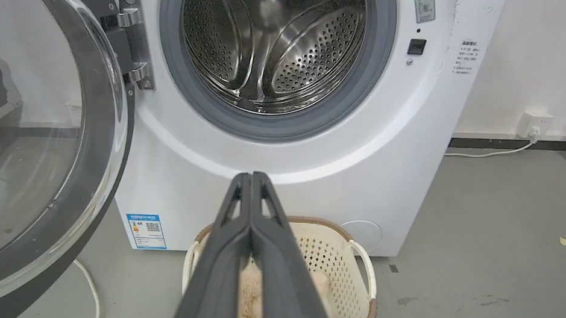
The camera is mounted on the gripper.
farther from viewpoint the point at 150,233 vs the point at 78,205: The point at 150,233
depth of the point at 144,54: 42 cm
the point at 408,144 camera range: 51 cm
